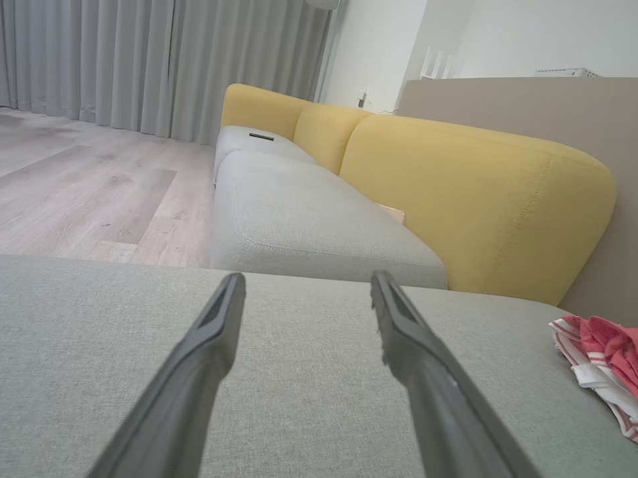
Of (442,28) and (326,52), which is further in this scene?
(326,52)

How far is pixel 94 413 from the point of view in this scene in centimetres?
20.8

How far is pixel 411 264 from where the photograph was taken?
0.784 m

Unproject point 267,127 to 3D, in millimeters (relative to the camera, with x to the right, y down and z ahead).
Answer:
(-442, -951, 2801)

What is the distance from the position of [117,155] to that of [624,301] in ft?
8.944

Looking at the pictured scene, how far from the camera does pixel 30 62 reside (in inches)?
111.58

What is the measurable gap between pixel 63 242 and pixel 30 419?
3.669ft

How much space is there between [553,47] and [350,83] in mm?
1573

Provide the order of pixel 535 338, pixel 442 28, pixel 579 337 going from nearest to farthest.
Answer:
pixel 579 337
pixel 535 338
pixel 442 28

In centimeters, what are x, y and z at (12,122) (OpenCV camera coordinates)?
(-245.3, -94.1, 244.3)

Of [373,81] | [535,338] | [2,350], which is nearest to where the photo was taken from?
[2,350]

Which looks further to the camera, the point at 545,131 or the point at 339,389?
the point at 545,131

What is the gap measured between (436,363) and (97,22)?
13.196ft

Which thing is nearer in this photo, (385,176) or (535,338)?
(535,338)

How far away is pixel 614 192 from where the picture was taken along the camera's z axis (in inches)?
30.34

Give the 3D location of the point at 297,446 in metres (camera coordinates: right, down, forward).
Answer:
(-0.015, 0.150, 0.226)

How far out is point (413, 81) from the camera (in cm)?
181.2

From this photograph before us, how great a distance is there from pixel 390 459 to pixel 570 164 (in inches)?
30.46

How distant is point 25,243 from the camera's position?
99.7cm

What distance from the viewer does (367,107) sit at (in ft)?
7.570

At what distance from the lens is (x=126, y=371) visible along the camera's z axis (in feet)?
0.810

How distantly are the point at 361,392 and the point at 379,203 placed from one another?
1.073m

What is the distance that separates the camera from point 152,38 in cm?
304.5
